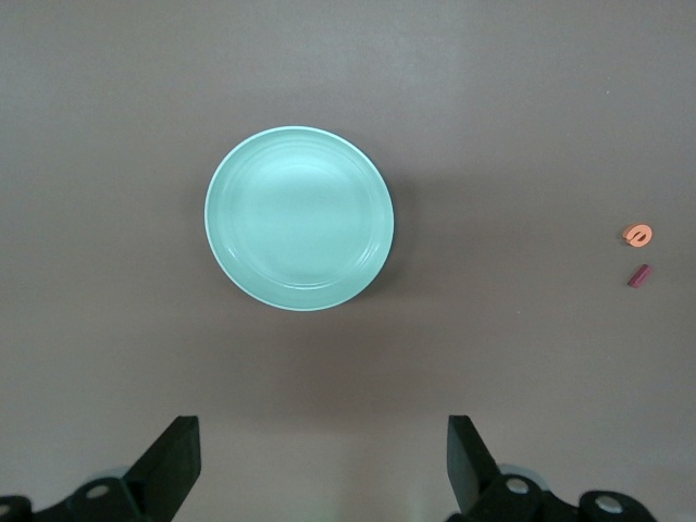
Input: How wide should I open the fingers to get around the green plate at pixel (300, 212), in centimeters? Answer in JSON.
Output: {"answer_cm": 19.6}
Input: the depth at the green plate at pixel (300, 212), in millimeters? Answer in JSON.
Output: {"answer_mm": 457}
